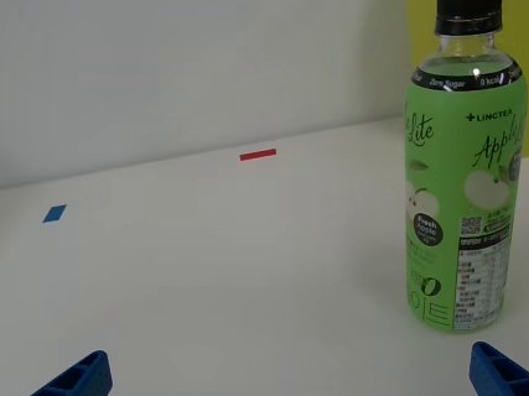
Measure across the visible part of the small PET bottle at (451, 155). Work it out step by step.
True size ≈ 6.1 cm
Edge pixels: (405, 155), (522, 155)
Size in pixels = 522 - 405 = 117 px
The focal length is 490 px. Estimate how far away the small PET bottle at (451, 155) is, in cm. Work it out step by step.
Depth = focal length * true size / size in pixels = 490 * 6.1 / 117 = 25.5 cm
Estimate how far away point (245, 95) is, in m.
0.61
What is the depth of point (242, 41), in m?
0.58
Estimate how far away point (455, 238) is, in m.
0.28
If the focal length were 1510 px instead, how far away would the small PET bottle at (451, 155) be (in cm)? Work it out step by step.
Depth = focal length * true size / size in pixels = 1510 * 6.1 / 117 = 78.7 cm
